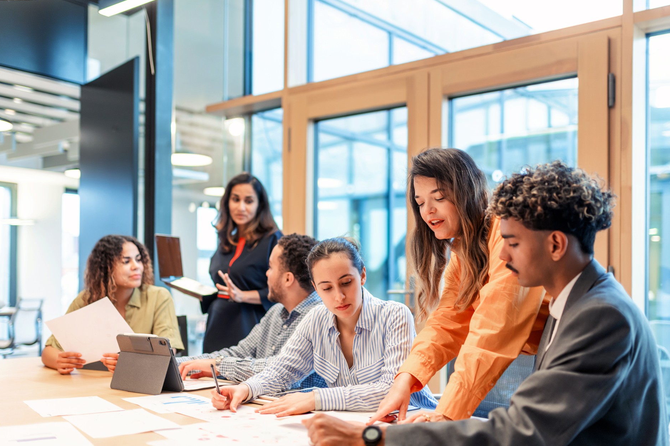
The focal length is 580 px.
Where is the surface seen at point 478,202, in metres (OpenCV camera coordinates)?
(0.41, -0.06, 1.64)

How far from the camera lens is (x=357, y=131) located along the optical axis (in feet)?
12.9

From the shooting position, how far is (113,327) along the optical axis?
2276 mm

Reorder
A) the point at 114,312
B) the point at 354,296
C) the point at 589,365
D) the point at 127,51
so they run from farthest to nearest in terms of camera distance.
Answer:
the point at 127,51
the point at 114,312
the point at 354,296
the point at 589,365

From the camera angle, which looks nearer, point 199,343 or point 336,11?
point 336,11

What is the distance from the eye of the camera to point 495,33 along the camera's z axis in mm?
3228

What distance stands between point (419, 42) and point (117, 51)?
2.77m

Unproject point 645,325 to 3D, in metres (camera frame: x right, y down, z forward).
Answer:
(0.58, 0.19, 1.08)

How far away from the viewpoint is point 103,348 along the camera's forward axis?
2.32m

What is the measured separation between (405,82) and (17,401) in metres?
2.61

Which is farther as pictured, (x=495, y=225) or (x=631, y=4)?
(x=631, y=4)

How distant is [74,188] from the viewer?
5.10 meters

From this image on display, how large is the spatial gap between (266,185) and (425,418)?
3401 mm

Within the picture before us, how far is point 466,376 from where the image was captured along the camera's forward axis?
132 cm

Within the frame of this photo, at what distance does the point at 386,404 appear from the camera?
1448mm

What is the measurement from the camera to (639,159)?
273 centimetres

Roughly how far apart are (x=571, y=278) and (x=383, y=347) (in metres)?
0.84

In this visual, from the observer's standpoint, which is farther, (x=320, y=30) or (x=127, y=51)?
(x=127, y=51)

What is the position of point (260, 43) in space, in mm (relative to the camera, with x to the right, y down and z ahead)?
(-580, -1401, 4534)

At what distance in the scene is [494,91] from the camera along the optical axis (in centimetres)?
322

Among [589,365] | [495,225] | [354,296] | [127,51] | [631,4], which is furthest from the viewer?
[127,51]

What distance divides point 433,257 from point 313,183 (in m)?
2.38

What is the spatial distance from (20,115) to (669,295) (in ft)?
14.4
